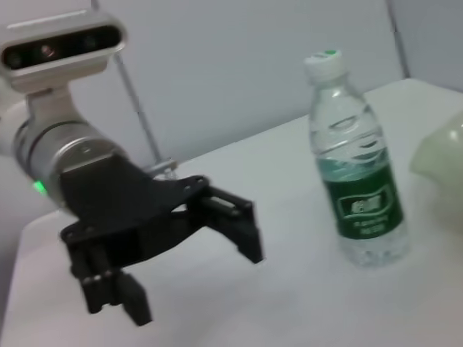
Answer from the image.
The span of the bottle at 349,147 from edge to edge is 2.2 inches.
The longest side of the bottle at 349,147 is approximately 7.0 inches.
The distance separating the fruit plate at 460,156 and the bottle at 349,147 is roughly 6.5 inches.
